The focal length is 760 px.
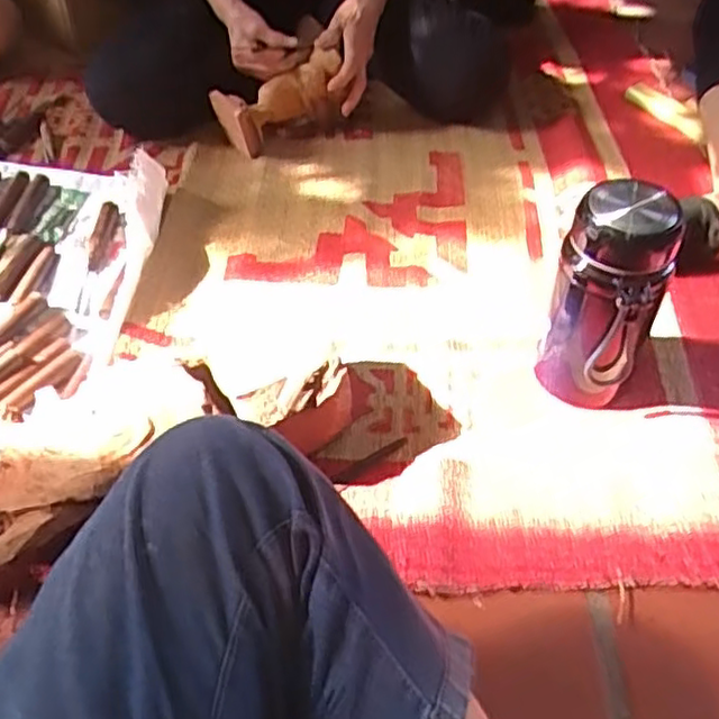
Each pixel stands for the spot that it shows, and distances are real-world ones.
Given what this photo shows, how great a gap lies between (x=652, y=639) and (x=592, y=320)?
0.890 feet

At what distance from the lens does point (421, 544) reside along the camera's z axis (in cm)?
65.0

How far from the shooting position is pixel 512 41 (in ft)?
4.206

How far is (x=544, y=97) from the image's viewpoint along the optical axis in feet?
4.191

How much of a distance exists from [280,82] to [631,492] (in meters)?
0.731

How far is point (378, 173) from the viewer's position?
1040 millimetres

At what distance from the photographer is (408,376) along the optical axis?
79.5 cm

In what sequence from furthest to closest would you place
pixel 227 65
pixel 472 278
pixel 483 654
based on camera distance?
1. pixel 227 65
2. pixel 472 278
3. pixel 483 654

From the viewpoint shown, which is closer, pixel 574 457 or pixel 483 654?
pixel 483 654

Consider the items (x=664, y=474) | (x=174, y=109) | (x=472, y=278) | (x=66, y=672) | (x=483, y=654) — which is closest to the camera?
(x=66, y=672)

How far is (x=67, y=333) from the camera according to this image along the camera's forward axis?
823 mm

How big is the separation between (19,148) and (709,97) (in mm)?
951

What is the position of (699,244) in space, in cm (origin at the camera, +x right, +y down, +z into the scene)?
(38.8, -13.1, 87.1)

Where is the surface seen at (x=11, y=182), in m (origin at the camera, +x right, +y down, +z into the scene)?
(-0.481, -0.245, 1.055)

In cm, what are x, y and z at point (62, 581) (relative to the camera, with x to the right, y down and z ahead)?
(-15.7, 11.7, 40.4)

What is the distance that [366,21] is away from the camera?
109.7 centimetres

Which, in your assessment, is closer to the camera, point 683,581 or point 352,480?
point 683,581

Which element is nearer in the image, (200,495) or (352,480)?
(200,495)

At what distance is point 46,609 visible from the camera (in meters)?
0.396

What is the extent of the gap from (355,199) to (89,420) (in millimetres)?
502

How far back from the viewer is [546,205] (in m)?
0.983

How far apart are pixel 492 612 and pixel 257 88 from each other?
797 millimetres

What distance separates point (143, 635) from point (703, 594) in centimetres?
45.9
